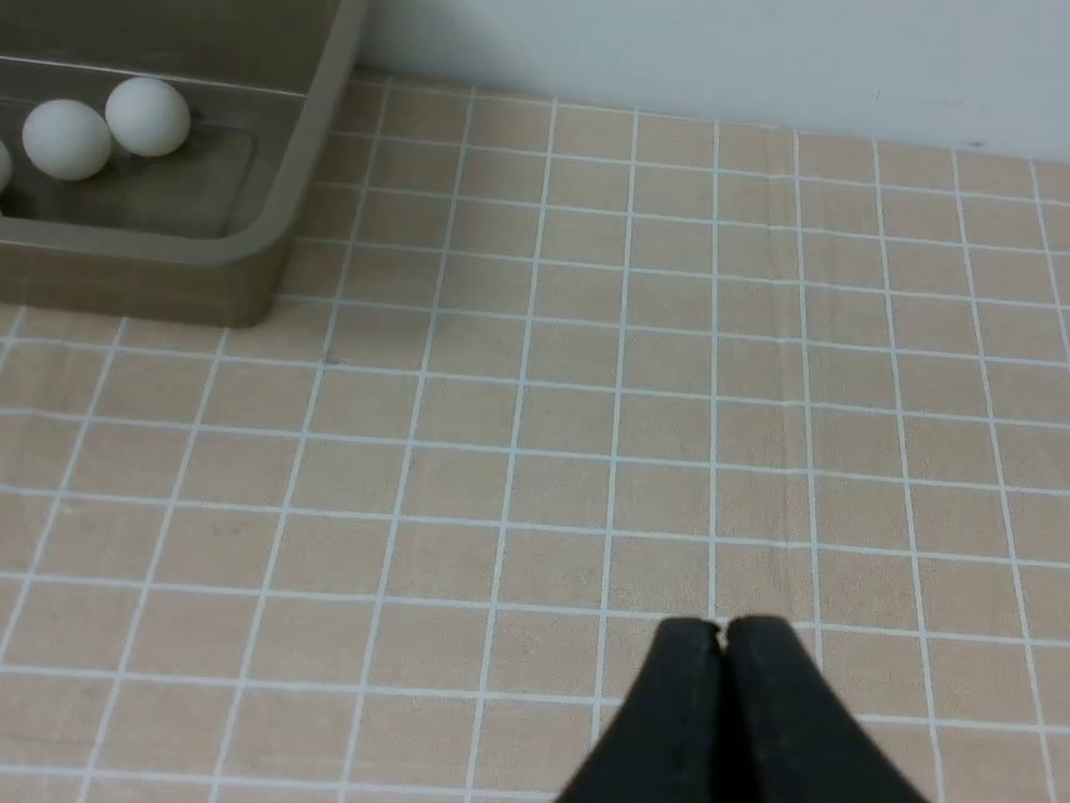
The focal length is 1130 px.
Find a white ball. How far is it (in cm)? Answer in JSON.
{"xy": [63, 131], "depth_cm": 57.0}
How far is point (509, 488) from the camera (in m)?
0.526
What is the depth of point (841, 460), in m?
0.556
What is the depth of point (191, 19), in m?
0.618
